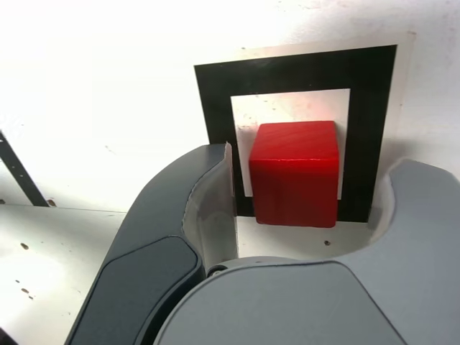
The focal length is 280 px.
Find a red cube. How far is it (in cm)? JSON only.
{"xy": [295, 154], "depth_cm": 12.5}
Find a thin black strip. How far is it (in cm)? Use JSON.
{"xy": [11, 162], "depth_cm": 23.4}
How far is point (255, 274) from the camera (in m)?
0.062
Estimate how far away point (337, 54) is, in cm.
13.2
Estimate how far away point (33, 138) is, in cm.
21.2
